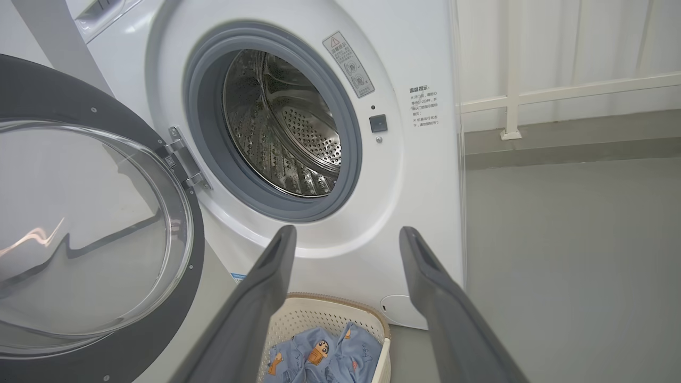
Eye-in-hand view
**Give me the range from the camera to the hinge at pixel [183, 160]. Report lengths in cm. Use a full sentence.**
From where the picture was taken, the hinge at pixel [183, 160] is about 53.2 cm away.

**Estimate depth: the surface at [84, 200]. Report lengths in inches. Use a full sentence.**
Looking through the camera, the surface at [84, 200] is about 16.2 in away.

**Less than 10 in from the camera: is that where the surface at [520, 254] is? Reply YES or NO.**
NO

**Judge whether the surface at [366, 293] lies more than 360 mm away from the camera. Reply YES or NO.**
YES

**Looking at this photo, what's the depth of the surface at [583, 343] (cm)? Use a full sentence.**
The distance from the camera to the surface at [583, 343] is 46.2 cm.

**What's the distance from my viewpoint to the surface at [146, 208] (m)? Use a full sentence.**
From where the picture was taken, the surface at [146, 208] is about 0.481 m away.

